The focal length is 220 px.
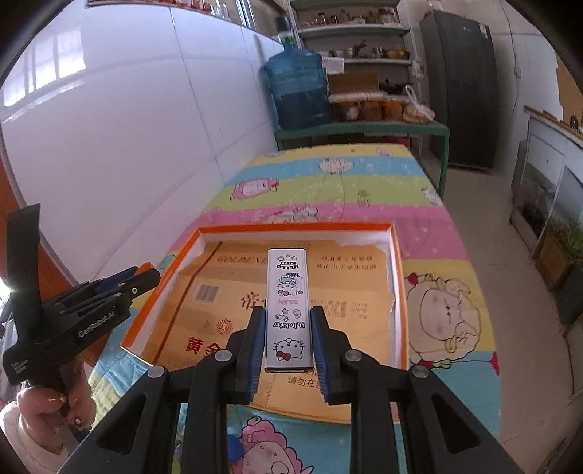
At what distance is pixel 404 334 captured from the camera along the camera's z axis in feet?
0.530

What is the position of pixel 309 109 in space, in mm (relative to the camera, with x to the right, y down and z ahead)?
(89, -660, 861)

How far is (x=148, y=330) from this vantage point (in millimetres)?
241

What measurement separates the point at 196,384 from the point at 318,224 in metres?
0.258

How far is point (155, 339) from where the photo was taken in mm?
237

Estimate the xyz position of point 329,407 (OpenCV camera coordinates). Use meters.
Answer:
(0.033, 0.129, 0.155)

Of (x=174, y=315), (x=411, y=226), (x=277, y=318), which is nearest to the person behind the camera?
(x=277, y=318)

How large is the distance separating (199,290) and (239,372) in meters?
0.232

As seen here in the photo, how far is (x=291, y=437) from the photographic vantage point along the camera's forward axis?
0.456ft

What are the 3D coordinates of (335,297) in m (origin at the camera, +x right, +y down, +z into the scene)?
(0.050, 0.046, 0.234)

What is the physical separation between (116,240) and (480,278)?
1.234 metres

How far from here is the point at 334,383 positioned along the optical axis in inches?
2.50

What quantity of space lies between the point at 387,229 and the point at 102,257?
1.370ft

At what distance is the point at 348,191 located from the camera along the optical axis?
0.405 metres

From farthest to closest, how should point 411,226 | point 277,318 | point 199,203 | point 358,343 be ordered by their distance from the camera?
point 199,203 → point 411,226 → point 358,343 → point 277,318

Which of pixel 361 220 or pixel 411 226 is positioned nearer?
pixel 411 226

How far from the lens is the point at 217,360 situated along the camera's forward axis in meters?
0.071

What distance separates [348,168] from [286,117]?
63.0 cm

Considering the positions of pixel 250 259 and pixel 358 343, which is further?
pixel 250 259

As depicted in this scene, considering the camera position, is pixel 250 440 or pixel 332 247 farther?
pixel 332 247

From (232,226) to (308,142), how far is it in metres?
0.939

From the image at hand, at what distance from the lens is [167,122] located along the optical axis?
0.357m

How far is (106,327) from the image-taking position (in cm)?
10.5
